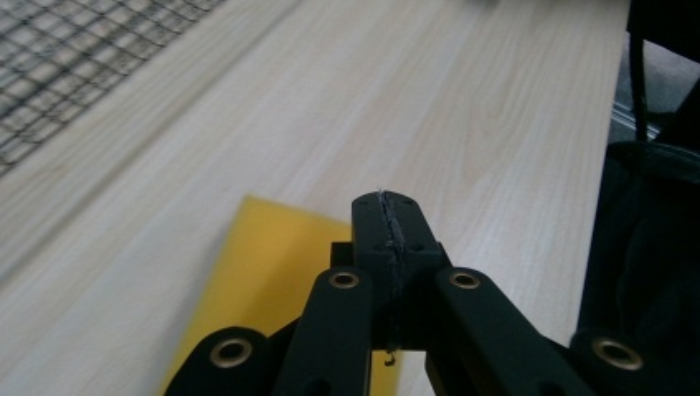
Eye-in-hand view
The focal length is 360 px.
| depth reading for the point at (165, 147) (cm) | 17.1 |
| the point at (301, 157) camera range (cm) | 18.1 |
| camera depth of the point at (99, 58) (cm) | 18.8 |
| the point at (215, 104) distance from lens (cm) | 18.6 |
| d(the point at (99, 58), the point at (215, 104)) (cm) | 6.7 |
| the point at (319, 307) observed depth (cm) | 6.3 |
